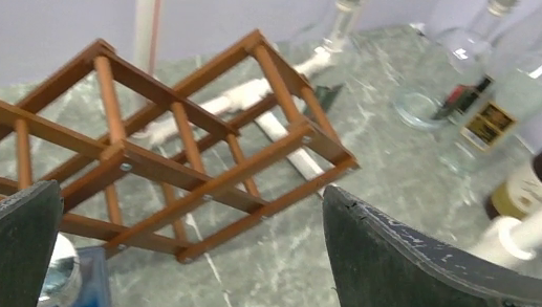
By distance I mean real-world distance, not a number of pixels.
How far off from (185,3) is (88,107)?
0.21 metres

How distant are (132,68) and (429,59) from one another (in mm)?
496

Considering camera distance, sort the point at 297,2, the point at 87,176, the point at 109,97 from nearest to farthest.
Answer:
the point at 87,176
the point at 109,97
the point at 297,2

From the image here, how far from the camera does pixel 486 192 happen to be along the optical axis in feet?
2.42

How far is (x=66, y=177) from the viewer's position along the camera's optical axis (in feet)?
1.62

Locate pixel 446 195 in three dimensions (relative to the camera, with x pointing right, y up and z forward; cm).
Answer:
(25.6, -6.2, 71.2)

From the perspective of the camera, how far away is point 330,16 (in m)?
0.58

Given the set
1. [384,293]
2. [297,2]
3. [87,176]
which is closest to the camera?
[384,293]

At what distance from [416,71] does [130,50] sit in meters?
0.46

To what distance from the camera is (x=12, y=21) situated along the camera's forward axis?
545 mm

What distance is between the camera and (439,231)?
0.67 meters

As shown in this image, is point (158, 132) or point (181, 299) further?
point (158, 132)

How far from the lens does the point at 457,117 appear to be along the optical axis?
71.9 cm

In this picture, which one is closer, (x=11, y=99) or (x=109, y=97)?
(x=109, y=97)

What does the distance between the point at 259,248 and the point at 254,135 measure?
0.18 meters

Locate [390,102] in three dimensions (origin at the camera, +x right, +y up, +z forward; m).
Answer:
(0.201, 0.089, 0.808)

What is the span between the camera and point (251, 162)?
39.5cm

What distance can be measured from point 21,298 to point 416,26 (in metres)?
0.99

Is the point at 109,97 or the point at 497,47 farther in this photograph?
the point at 497,47

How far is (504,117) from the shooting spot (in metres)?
0.65

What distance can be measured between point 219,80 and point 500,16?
1.326 ft

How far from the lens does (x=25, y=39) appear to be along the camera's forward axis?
57.5 centimetres

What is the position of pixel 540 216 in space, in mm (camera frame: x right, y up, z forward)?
(228, -54, 421)
